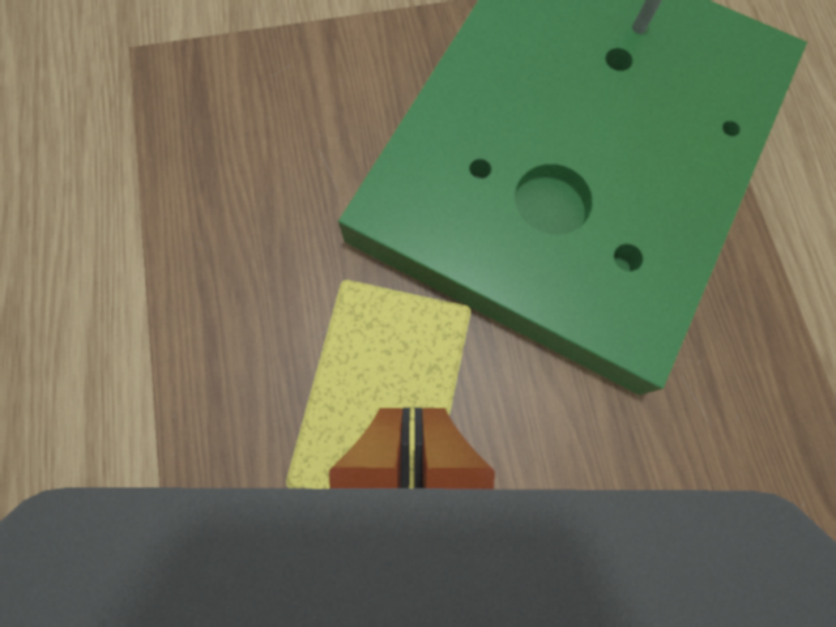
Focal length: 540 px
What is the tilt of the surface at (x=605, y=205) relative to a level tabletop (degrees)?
0
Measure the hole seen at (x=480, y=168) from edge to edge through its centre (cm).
1.1
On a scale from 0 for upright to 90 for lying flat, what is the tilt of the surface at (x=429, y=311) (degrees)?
90
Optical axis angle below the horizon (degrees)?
75
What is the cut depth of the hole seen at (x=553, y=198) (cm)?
1.2
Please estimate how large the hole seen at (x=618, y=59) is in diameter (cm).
1.5
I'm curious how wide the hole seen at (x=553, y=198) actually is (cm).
3.9
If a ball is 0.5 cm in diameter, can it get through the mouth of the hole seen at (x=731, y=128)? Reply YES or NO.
YES
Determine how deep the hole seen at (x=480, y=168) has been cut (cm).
1.6
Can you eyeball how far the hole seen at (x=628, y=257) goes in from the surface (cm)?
1.6
